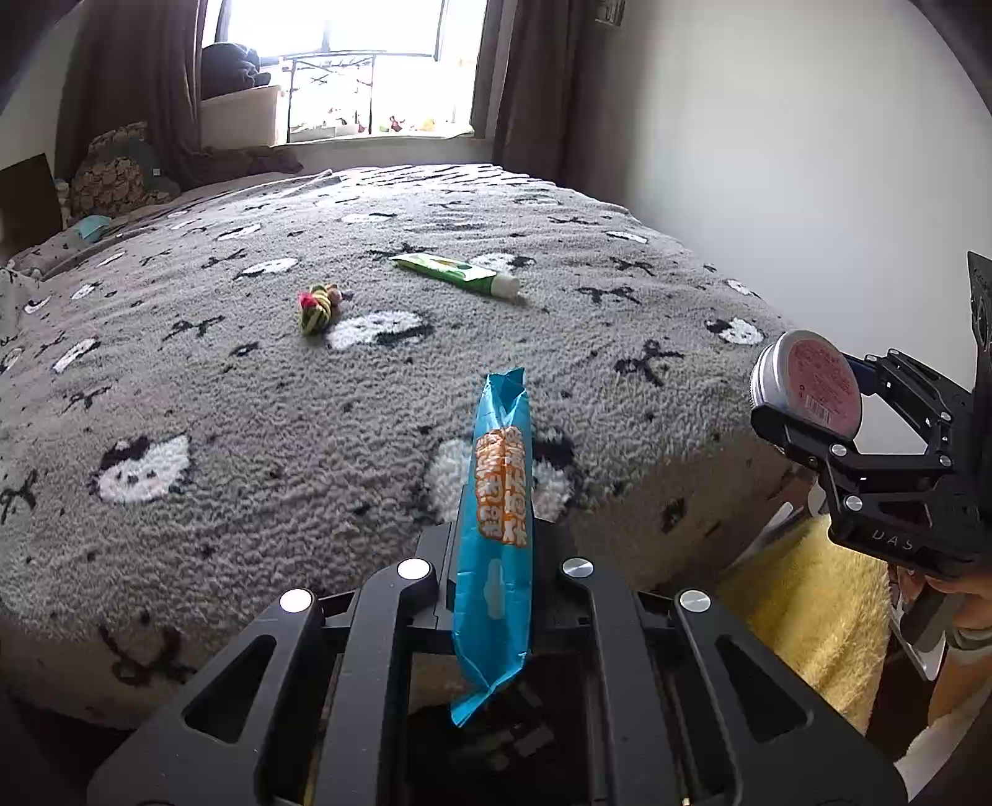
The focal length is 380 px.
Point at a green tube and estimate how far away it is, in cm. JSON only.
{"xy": [483, 281], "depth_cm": 39.7}
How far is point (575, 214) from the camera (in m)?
0.730
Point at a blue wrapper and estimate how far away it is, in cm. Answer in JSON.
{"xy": [490, 633], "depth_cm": 6.1}
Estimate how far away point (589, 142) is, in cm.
161.9
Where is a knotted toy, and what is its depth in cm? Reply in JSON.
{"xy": [318, 303], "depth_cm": 32.1}
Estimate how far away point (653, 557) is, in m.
0.254
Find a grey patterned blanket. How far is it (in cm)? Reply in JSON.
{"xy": [198, 460], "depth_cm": 19.2}
